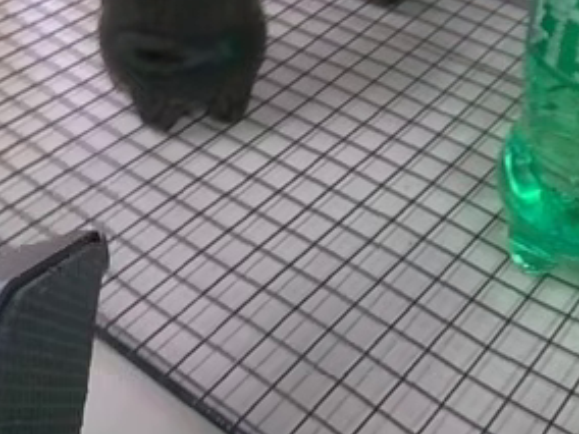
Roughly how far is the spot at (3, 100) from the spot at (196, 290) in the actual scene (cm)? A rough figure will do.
About 13cm apart.
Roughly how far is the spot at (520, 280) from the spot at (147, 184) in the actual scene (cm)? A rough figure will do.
About 13cm apart.
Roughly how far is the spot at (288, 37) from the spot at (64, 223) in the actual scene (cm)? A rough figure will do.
About 14cm apart.
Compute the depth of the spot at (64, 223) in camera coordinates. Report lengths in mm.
About 267mm.
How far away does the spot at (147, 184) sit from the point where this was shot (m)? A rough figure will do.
It's roughly 0.28m from the lens.
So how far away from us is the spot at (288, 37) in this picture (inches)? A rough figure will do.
Somewhere near 14in.
